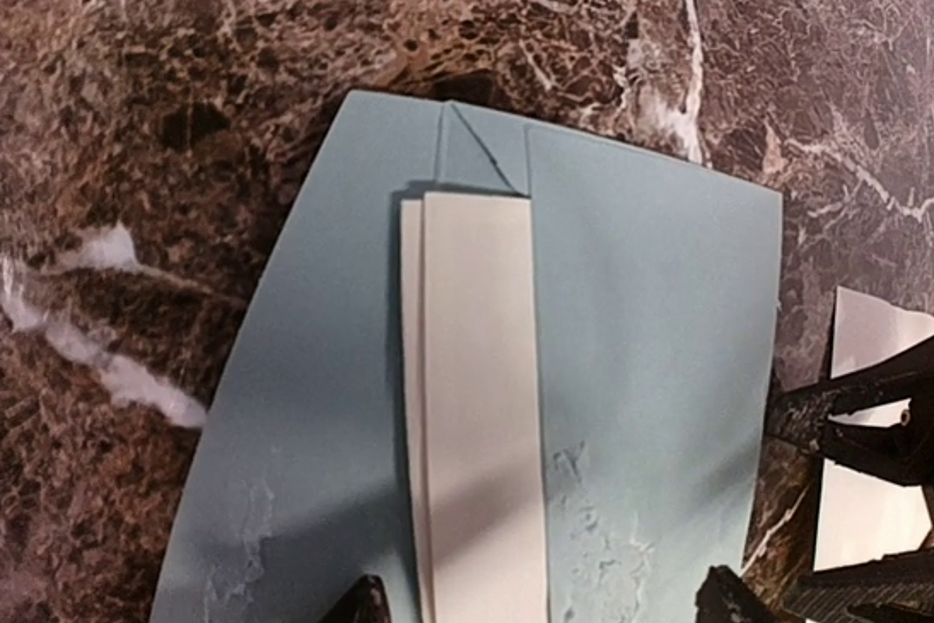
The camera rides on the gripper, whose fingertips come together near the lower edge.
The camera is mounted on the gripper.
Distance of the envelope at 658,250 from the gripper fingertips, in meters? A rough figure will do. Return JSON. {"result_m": 0.08}
